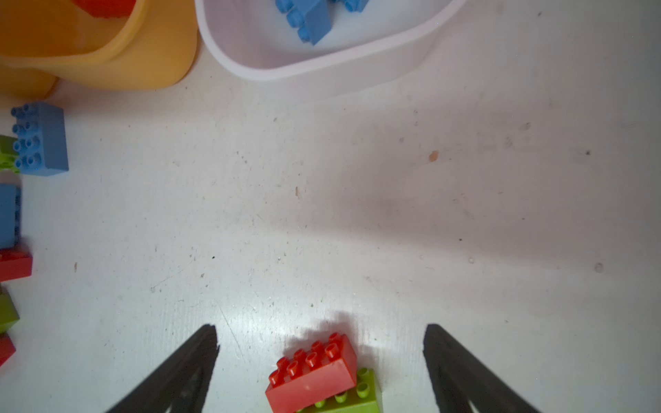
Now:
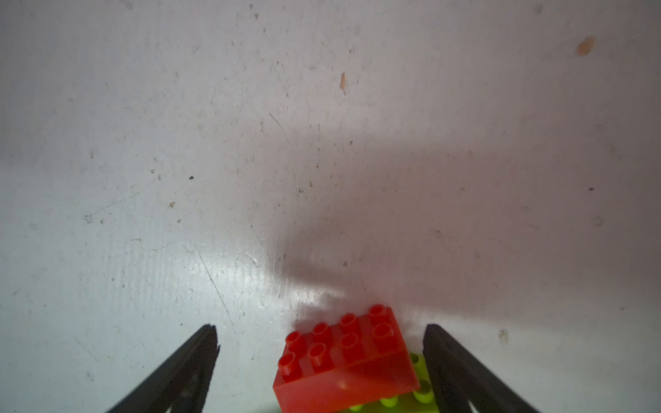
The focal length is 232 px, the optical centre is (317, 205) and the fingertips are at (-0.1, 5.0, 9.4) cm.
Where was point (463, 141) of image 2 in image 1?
[373, 218]
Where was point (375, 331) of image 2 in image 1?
[328, 350]
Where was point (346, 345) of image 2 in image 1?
[309, 360]
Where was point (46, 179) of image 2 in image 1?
[129, 266]
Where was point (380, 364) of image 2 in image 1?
[331, 371]
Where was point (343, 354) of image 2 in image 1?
[308, 367]
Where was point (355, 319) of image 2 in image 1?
[320, 344]
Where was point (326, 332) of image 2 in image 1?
[302, 354]
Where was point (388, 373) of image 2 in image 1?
[336, 377]
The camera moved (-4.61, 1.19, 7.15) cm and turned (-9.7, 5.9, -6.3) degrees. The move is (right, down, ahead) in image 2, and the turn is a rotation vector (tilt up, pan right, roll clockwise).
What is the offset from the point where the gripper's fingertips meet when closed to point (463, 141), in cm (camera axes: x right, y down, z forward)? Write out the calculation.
Same point in image 1: (373, 218)
Lens distortion: small
Without the rotation = (373, 218) rotated by (9.7, -5.9, 6.3) degrees = (349, 183)
Disparity in x = 349 − 463 = -114 px
Pixels from centre = 349 − 317 = 32 px
Depth = (focal length × move right − pixels from centre × move ahead) ÷ disparity = (232 × (-4.61) − 32 × 7.15) ÷ (-114) = (-1069.52 − 228.8) ÷ (-114) = -1298.32 ÷ (-114) = 11.4 cm
Right of the camera ≈ 7.2 cm
Down from the camera ≈ -2.9 cm
Offset = (right, down, depth) − fingertips = (7.2, -2.9, 11.4) − (-0.1, 5.0, 9.4) = (7.3, -7.9, 2.0) cm
Between the fingers? no
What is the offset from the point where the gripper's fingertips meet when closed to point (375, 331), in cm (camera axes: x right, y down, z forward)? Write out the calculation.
Same point in image 1: (328, 350)
Lens distortion: small
Without the rotation = (328, 350) rotated by (9.7, -5.9, 6.3) degrees = (291, 300)
Disparity in x = 291 − 375 = -84 px
Pixels from centre = 291 − 317 = -26 px
Depth = (focal length × move right − pixels from centre × move ahead) ÷ disparity = (232 × (-4.61) − (-26) × 7.15) ÷ (-84) = (-1069.52 − (-185.9)) ÷ (-84) = -883.62 ÷ (-84) = 10.5 cm
Right of the camera ≈ 2.7 cm
Down from the camera ≈ 5.4 cm
Offset = (right, down, depth) − fingertips = (2.7, 5.4, 10.5) − (-0.1, 5.0, 9.4) = (2.8, 0.4, 1.1) cm
Between the fingers? maybe
